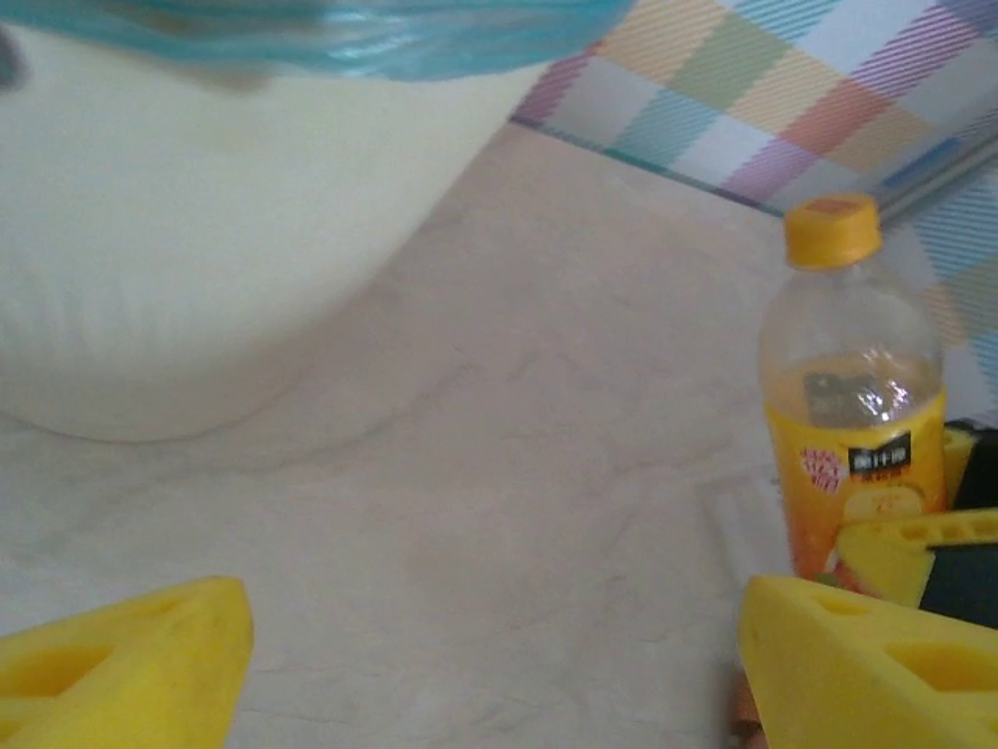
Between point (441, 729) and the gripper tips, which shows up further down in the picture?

Point (441, 729) is further down in the picture.

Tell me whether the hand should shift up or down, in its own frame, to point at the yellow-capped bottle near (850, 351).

Move down.

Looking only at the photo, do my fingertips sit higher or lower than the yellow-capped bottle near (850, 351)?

The fingertips are lower in the photo.

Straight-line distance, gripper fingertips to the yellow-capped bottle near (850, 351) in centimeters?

20.3 cm, roughly.

